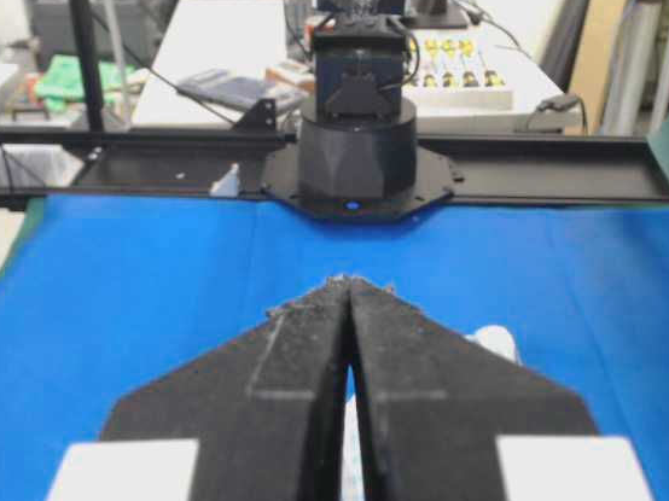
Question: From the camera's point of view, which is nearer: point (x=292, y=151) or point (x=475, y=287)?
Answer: point (x=475, y=287)

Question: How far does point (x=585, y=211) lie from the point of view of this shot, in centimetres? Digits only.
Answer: 74.9

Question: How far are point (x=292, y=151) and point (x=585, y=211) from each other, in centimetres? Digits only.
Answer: 29.9

